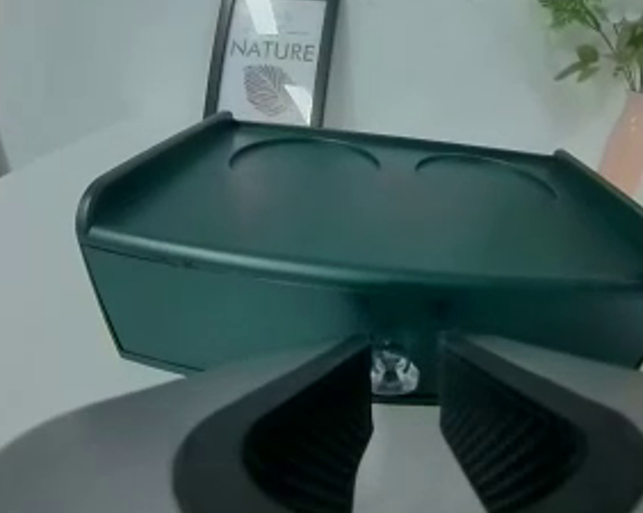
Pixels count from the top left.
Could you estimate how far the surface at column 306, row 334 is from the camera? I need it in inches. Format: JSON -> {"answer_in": 5.2}
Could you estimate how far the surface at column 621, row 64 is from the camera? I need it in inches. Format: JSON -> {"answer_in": 9.6}
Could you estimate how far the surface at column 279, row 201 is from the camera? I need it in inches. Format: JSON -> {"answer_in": 5.8}
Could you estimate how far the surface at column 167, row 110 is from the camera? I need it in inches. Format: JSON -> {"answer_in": 18.5}
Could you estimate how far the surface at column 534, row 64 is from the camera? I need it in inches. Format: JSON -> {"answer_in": 13.7}
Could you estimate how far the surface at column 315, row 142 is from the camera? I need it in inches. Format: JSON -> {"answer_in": 8.3}
